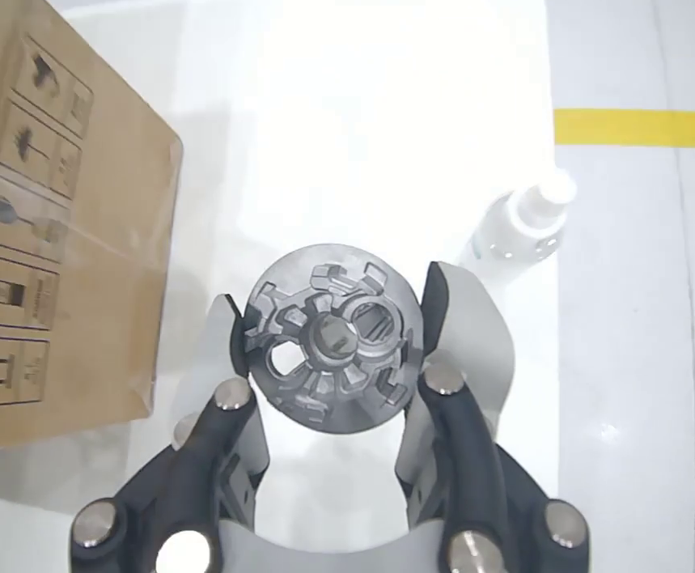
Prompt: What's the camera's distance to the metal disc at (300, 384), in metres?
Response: 0.115 m, roughly.

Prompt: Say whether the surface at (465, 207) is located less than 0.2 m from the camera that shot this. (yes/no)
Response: No

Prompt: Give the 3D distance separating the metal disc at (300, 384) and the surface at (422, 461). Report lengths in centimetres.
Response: Best guess: 4.2 cm.

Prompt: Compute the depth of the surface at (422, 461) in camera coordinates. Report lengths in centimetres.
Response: The surface at (422, 461) sits about 8.7 cm away.

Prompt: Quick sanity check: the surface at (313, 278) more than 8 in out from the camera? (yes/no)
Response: No

